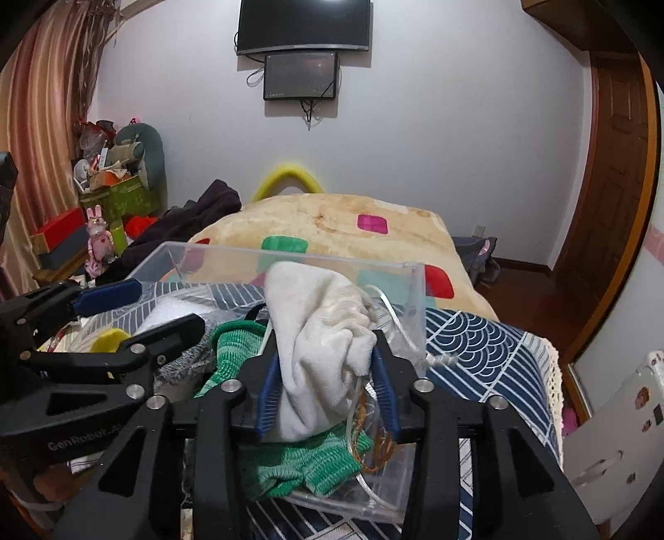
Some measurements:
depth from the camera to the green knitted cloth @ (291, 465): 8.2cm
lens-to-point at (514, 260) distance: 162.1cm
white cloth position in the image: (320, 328)
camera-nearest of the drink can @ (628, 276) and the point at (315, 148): not visible
